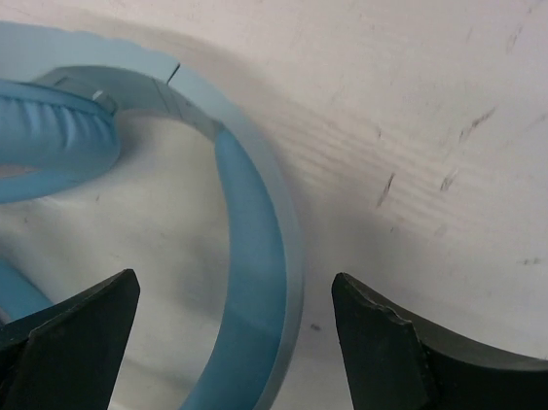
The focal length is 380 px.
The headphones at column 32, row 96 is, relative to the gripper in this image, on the left.
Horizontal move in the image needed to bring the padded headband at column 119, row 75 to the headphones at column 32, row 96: left.
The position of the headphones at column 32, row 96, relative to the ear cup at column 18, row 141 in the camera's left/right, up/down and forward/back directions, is 4 mm right, 15 mm up and 1 mm forward.
